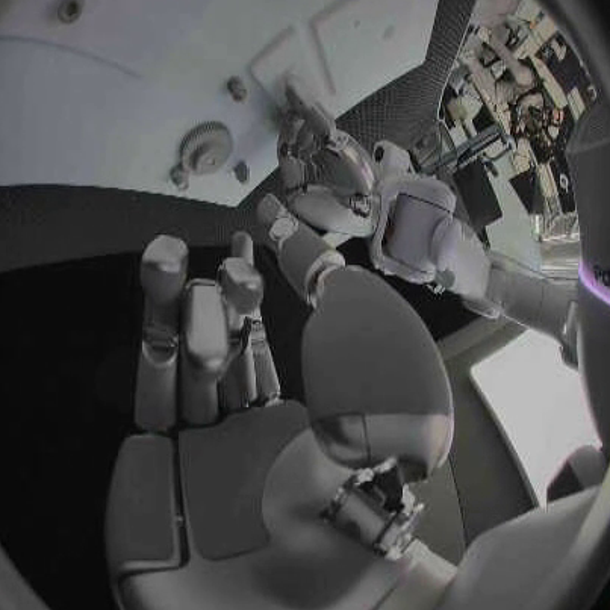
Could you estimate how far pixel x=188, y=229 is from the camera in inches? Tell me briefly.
The range from the camera to pixel x=188, y=229 is 12.5 in.
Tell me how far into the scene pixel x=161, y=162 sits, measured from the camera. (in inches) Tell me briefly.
Measured from the camera, pixel x=161, y=162 is 6.2 in away.
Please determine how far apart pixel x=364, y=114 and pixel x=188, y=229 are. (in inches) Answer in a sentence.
The segment joining pixel x=364, y=114 and pixel x=188, y=229 has a length of 13.9 in.
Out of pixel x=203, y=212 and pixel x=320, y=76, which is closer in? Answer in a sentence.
Weighing pixel x=203, y=212 against pixel x=320, y=76 for camera distance, the nearer is pixel x=320, y=76.
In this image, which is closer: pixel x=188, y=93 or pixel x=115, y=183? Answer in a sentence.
Of pixel x=188, y=93 and pixel x=115, y=183, the camera is closer to pixel x=188, y=93.
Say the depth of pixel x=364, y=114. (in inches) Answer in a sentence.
From the look of it, pixel x=364, y=114 is 11.1 in from the camera.
